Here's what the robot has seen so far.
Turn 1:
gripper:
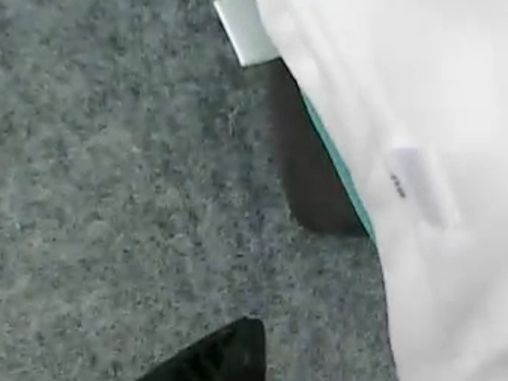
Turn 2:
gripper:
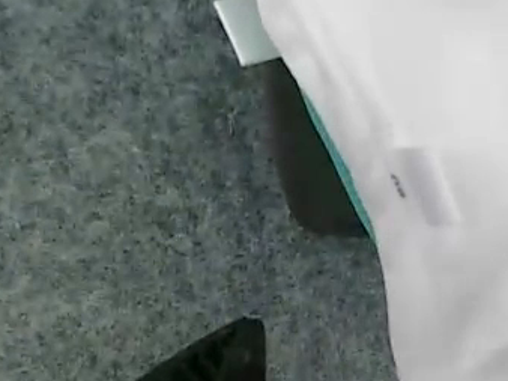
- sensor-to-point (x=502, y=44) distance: 11.7 centimeters.
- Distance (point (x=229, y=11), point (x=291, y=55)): 1.5 centimeters.
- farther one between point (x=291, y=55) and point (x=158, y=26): Point (x=158, y=26).
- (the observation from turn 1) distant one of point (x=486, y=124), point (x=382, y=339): Point (x=382, y=339).
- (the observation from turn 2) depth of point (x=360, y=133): 12.6 centimeters.
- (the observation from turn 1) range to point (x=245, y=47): 13.1 centimeters.
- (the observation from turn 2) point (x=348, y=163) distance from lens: 13.3 centimeters.
